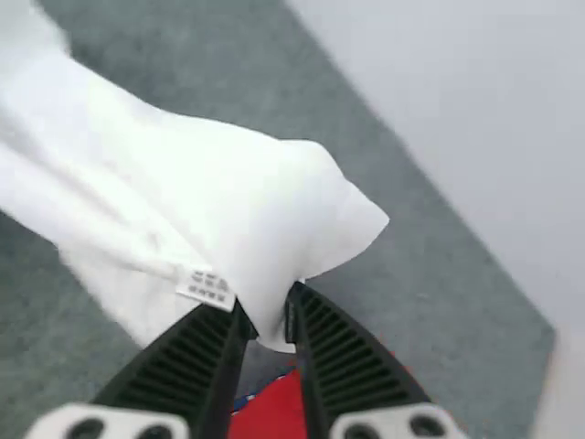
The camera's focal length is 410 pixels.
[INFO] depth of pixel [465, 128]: 18.0 in
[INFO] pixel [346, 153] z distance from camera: 18.4 in
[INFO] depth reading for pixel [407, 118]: 19.4 in
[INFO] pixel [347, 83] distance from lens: 19.1 in
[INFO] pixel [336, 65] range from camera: 19.0 in
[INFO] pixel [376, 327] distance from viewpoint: 17.4 in
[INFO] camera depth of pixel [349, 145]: 18.5 in
